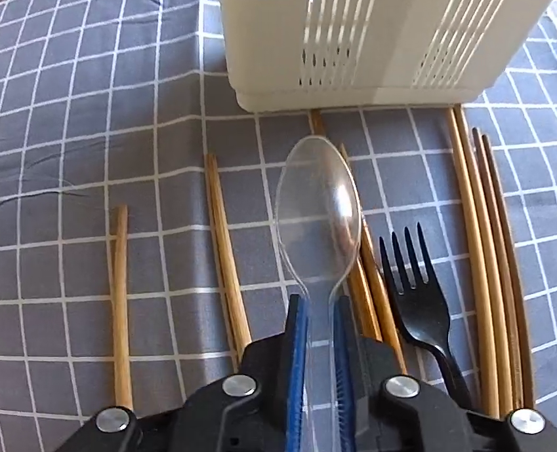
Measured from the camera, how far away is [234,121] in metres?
0.192

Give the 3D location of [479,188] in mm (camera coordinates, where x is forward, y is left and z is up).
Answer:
(182, -99, 18)

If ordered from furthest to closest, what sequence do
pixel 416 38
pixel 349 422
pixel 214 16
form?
pixel 214 16 → pixel 416 38 → pixel 349 422

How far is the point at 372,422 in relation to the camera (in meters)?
0.072

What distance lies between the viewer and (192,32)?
8.15 inches

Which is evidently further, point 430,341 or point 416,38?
point 430,341

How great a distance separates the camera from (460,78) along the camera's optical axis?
0.168 meters

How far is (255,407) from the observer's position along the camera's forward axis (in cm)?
7.9

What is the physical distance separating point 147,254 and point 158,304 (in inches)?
0.90

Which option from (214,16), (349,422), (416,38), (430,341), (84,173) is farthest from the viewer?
(214,16)

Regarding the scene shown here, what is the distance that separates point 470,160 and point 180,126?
0.147 metres

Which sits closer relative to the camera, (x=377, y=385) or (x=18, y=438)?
(x=377, y=385)

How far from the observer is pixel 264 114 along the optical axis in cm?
19.3

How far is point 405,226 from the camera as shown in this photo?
180 mm

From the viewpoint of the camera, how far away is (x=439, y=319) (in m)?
0.165

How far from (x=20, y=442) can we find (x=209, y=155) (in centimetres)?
17.3

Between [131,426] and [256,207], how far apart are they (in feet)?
0.403

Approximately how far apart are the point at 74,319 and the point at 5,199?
0.253 ft

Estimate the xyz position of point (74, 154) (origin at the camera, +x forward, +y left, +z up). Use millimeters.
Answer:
(186, 105, 35)

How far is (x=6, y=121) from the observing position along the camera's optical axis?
191mm

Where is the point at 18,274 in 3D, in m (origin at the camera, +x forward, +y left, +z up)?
(0.169, 0.129, -0.025)

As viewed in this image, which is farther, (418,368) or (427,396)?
(418,368)

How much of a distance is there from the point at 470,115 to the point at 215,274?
0.516ft
